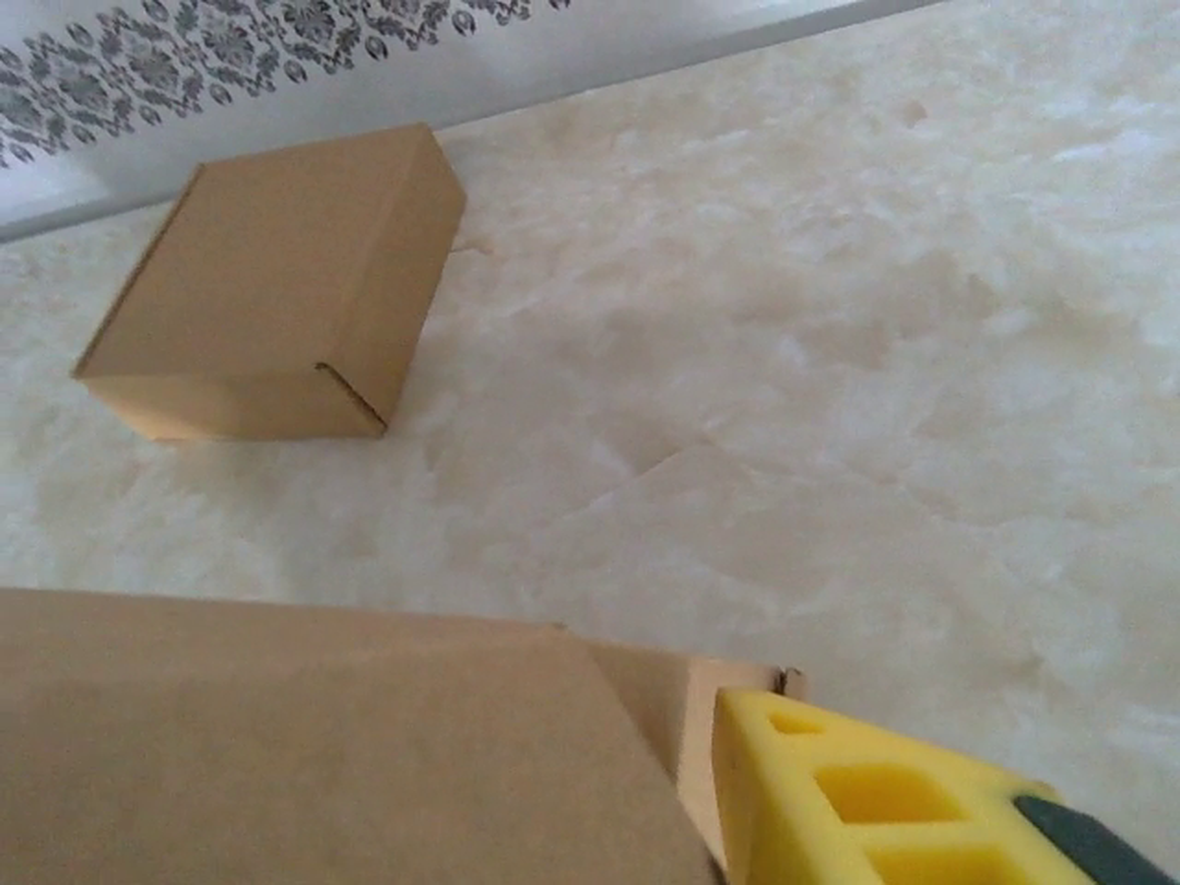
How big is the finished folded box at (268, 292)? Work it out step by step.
True size ≈ 16.5 cm
Endpoints: (219, 437), (319, 142)
Size in the image = sqrt((319 - 219)^2 + (437 - 142)^2) = 311 px
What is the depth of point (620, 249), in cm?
35.2
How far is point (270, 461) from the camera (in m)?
0.35
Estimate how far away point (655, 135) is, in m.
0.39
